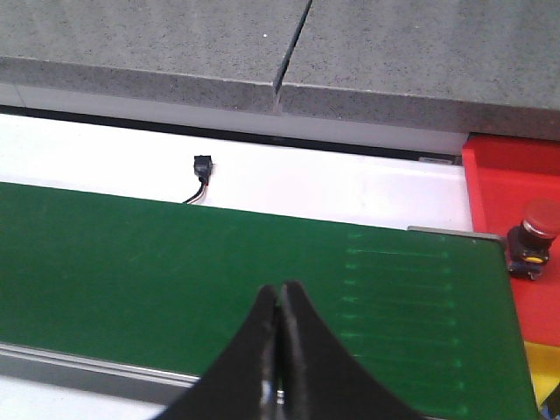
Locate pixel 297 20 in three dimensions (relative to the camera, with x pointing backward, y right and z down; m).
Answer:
(-0.581, 0.027, -0.241)

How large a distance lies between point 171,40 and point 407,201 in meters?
0.349

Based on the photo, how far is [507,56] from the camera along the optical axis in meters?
0.510

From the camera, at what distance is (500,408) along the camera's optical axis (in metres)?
0.270

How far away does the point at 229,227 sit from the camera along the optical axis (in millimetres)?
371

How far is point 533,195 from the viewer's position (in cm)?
48.4

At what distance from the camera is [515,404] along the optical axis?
27.1 centimetres

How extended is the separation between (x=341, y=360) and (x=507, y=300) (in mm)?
297

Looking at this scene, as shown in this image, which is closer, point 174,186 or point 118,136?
point 174,186

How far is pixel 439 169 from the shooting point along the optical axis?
1.698 ft

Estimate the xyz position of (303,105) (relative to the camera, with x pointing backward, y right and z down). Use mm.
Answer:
(-492, 30, -108)

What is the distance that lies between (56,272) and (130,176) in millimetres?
193

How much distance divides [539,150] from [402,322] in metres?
0.303

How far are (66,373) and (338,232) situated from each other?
0.233 metres

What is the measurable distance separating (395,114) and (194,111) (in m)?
0.244

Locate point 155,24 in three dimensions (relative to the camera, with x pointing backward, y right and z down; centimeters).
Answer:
(-57.5, -16.1, -23.2)

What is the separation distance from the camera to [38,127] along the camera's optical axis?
0.586 metres

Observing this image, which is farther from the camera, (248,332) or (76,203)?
(76,203)

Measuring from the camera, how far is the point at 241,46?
1.749ft

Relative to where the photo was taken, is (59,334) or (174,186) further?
(174,186)

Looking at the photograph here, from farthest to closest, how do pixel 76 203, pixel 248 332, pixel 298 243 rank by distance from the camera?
1. pixel 76 203
2. pixel 298 243
3. pixel 248 332

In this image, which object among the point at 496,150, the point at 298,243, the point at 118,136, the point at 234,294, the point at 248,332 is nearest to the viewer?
the point at 248,332

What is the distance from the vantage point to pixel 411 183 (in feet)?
1.646
